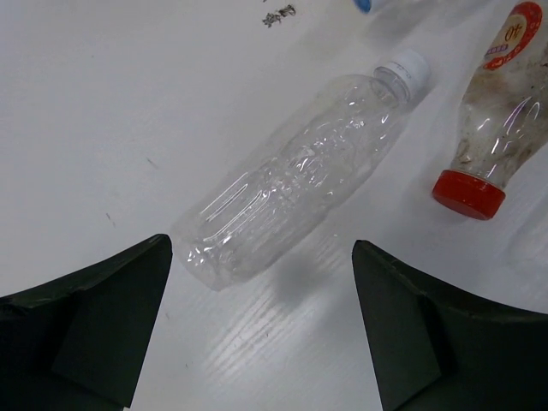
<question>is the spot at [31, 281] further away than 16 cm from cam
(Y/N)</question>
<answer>Y</answer>
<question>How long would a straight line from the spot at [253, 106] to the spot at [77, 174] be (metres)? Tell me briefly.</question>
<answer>The spot at [77, 174] lies at a distance from the spot at [253, 106] of about 0.183 m.</answer>
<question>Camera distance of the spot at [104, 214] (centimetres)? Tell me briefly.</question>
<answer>Measured from the camera, the spot at [104, 214] is 30.7 cm away.</answer>
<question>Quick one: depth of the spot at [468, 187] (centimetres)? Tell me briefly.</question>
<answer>From where the picture was taken, the spot at [468, 187] is about 20.4 cm away.</answer>
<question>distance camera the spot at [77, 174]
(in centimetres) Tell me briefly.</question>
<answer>The camera sees the spot at [77, 174] at a depth of 32.1 cm.</answer>
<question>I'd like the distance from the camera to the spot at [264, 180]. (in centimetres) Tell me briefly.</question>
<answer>The estimated depth of the spot at [264, 180] from the camera is 27.2 cm.</answer>
